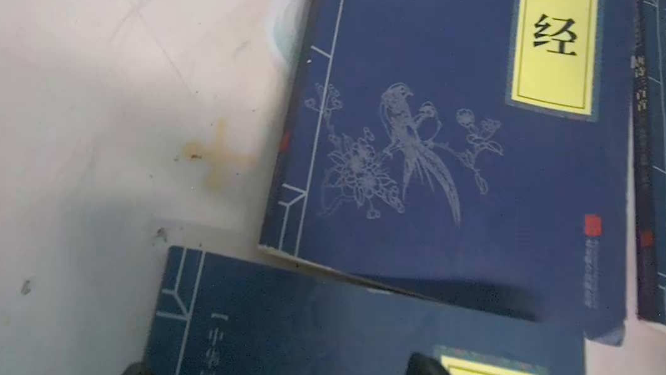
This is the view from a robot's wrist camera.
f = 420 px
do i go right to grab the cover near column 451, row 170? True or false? true
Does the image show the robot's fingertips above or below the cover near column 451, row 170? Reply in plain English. In the image, the robot's fingertips are below the cover near column 451, row 170.
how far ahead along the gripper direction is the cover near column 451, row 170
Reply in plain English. The cover near column 451, row 170 lies ahead of the gripper tips, along the gripper axis, by 2.7 in.
